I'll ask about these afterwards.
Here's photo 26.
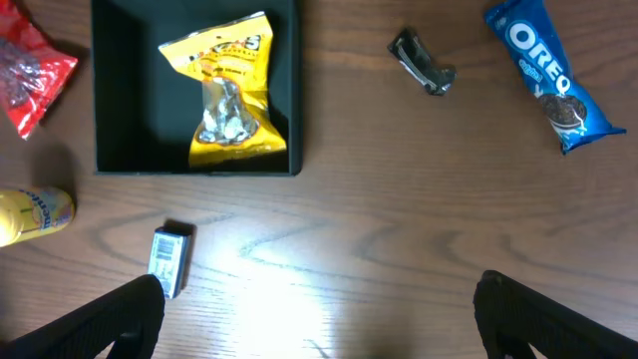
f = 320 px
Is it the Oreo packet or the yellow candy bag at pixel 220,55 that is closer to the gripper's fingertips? the yellow candy bag
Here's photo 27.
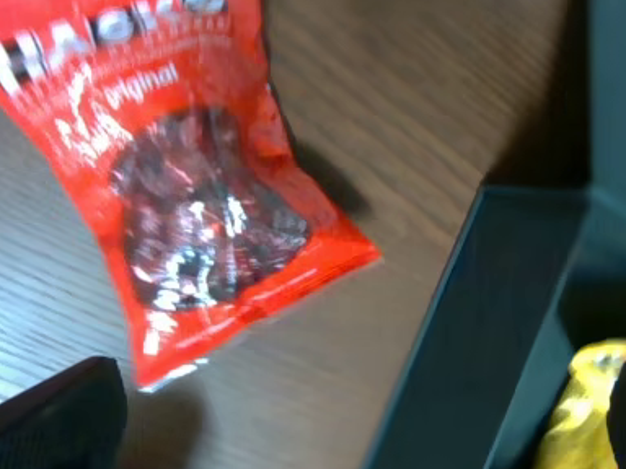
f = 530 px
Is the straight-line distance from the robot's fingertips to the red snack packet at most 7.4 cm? no
